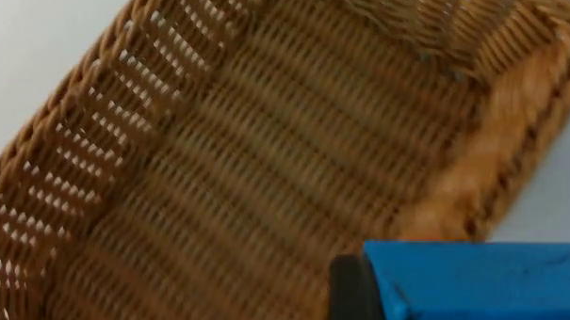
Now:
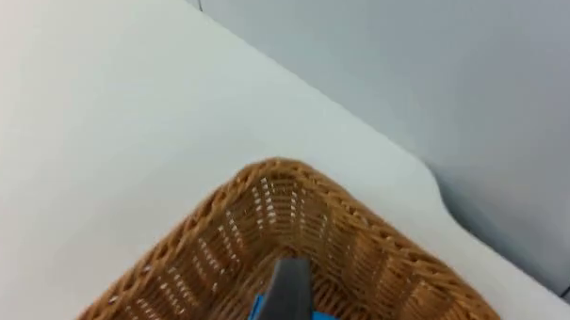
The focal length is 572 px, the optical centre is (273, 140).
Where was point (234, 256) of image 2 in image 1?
[239, 5]
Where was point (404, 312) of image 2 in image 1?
[453, 32]
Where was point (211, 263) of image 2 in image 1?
[212, 13]
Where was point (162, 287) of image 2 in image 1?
[155, 45]
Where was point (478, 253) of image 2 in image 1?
out of view
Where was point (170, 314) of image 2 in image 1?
[172, 77]
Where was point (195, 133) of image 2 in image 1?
out of view
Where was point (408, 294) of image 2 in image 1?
[456, 5]
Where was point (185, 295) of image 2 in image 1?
[187, 52]
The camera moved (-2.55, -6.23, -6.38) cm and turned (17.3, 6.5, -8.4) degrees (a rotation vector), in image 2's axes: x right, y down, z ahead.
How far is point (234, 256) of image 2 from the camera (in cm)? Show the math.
Match in image 1: (239, 5)
Lens distortion: small
Without the rotation = (239, 5) rotated by (-17.3, -6.5, 8.4) degrees = (182, 171)
Parallax in y = 171 - 256 = -85 px
Pixels from centre = 171 - 140 = 31 px
Depth = (focal length × move down - pixels from centre × move ahead) / parallax = (572 × (-6.23) - 31 × (-6.38)) / (-85) = (-3563.56 - (-197.78)) / (-85) = -3365.78 / (-85) = 39.6 cm
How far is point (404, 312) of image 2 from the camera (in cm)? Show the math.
Match in image 1: (453, 32)
Lens distortion: small
Without the rotation = (453, 32) rotated by (-17.3, -6.5, 8.4) degrees = (384, 228)
Parallax in y = 228 - 312 = -84 px
Pixels from centre = 228 - 140 = 88 px
Depth = (focal length × move down - pixels from centre × move ahead) / parallax = (572 × (-6.23) - 88 × (-6.38)) / (-84) = (-3563.56 - (-561.44)) / (-84) = -3002.12 / (-84) = 35.7 cm
